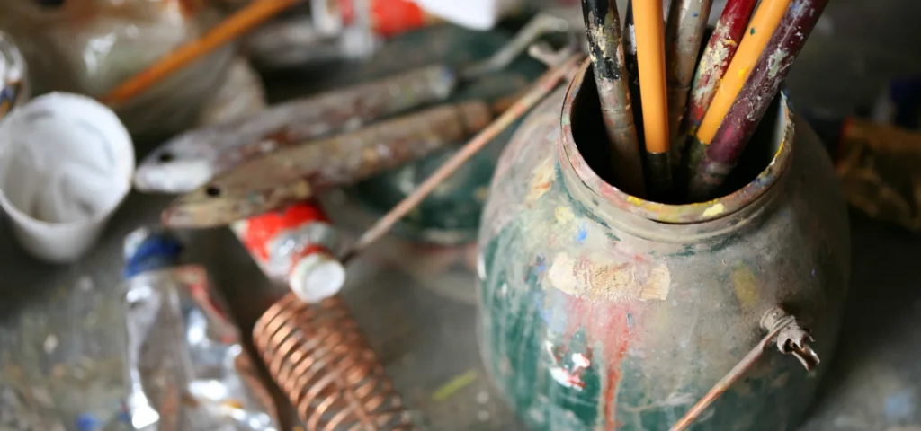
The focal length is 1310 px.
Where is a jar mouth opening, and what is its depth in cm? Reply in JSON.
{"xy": [730, 195], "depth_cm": 39.9}
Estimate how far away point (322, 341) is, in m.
0.512
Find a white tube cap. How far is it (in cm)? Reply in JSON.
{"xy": [317, 277], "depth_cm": 50.8}
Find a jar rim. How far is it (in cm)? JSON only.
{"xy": [664, 207], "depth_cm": 39.8}
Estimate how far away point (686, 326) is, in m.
0.421
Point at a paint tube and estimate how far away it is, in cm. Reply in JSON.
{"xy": [296, 249], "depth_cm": 51.6}
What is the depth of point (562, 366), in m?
0.446
